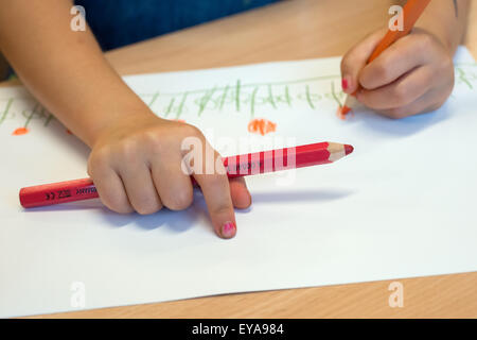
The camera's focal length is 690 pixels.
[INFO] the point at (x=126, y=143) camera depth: 0.35 m
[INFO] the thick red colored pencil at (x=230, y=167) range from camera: 0.35 m
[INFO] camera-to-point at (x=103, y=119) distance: 0.38 m
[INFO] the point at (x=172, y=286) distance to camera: 0.32 m
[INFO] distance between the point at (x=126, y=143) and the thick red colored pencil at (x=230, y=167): 0.05 m
